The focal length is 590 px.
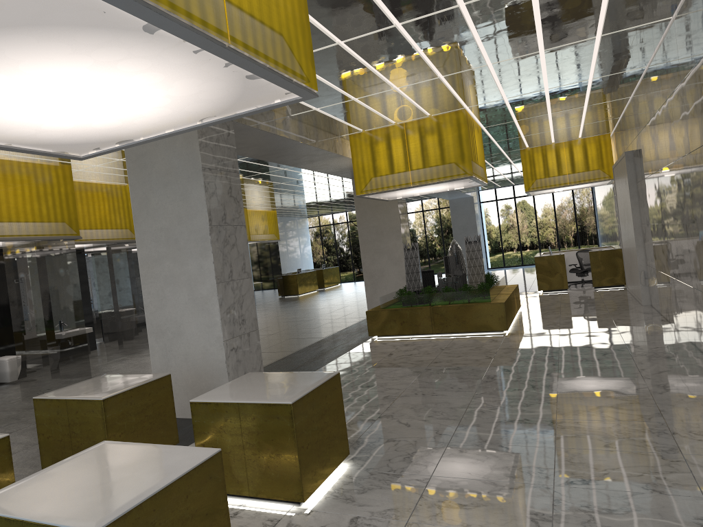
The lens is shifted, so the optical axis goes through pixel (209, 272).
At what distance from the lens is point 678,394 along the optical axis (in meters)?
8.49

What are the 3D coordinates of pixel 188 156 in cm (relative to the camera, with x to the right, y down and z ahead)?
(-35, -202, 1015)

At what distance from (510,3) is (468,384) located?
247 inches

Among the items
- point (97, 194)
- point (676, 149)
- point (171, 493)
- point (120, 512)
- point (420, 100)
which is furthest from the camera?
point (97, 194)

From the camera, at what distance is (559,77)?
13009 millimetres

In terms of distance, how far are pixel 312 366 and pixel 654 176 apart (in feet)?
30.3

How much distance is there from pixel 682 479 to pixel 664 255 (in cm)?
1030

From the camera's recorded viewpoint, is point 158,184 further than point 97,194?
No

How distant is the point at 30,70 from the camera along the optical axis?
405 centimetres

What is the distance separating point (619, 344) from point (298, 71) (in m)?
11.2

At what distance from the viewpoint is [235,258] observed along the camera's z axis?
10720 millimetres

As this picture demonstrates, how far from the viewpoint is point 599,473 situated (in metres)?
6.18

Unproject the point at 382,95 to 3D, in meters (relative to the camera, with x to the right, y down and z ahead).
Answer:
(3.75, -3.83, 12.65)

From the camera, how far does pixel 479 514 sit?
18.3 feet

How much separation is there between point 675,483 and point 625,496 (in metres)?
0.61

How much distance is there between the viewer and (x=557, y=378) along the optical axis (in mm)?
10219

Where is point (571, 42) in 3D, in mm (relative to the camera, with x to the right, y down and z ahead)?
(6612, -4180, 10666)

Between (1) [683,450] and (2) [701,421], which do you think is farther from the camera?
(2) [701,421]

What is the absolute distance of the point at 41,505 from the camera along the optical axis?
13.3ft

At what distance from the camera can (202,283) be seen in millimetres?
10178

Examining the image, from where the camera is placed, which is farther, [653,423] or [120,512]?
[653,423]

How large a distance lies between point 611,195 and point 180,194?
24412 millimetres

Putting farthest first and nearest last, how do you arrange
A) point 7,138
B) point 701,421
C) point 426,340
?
point 426,340 → point 701,421 → point 7,138
